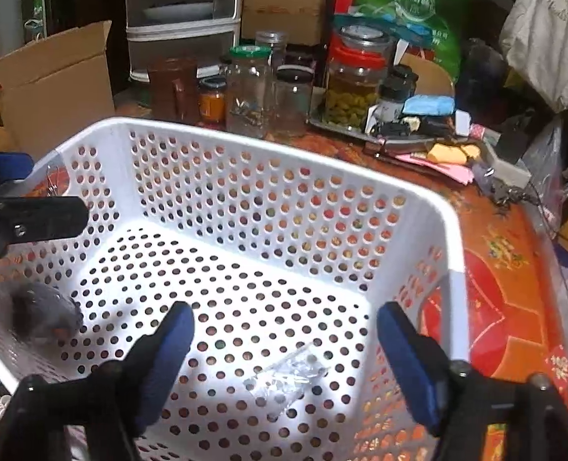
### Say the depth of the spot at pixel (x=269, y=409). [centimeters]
18.8 centimeters

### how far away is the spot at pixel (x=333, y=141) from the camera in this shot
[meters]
0.490 meters

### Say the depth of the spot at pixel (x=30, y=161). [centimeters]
16.0 centimeters

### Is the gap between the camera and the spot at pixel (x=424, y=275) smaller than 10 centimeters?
no

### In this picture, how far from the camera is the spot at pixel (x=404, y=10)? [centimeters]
67.7 centimeters

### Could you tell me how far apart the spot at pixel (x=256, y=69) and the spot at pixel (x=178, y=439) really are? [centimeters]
43.6 centimeters

